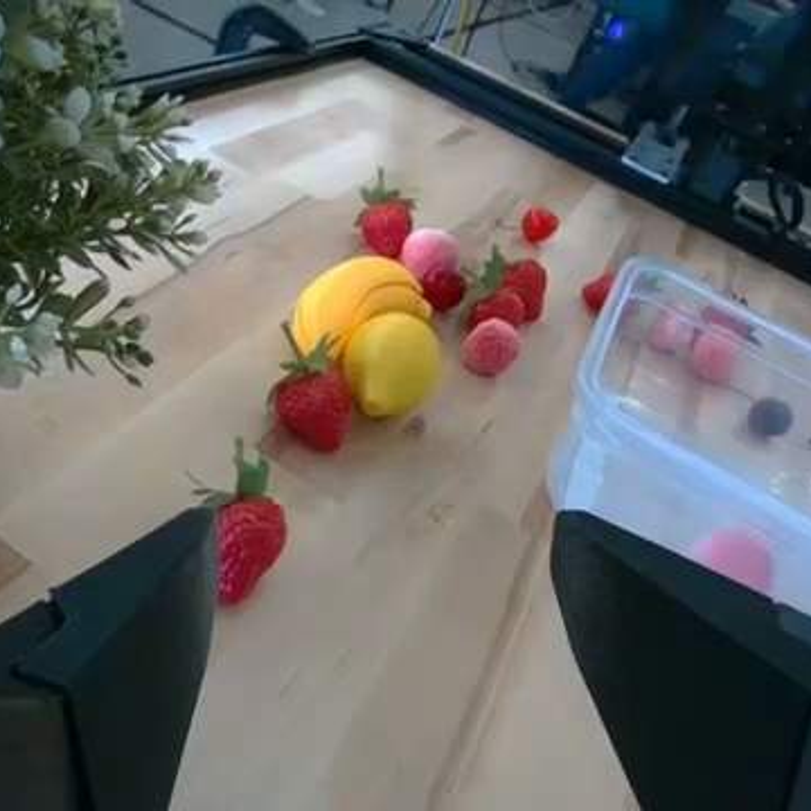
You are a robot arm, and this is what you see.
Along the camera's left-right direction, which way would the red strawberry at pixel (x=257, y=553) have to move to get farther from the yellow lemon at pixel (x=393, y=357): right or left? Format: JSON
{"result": "left"}
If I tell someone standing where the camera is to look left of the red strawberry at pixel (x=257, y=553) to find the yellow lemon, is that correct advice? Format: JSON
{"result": "no"}
